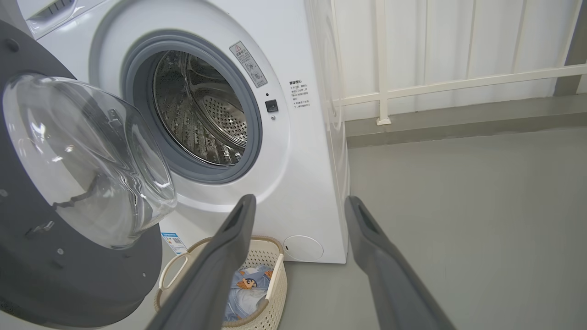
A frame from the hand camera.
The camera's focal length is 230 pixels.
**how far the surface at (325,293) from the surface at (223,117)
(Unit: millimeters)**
639 mm

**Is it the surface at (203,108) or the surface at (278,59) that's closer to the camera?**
the surface at (278,59)

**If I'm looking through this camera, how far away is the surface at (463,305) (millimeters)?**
454 mm

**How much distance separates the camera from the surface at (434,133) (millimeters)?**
1086 mm

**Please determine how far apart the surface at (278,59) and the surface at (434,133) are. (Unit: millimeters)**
1018 mm

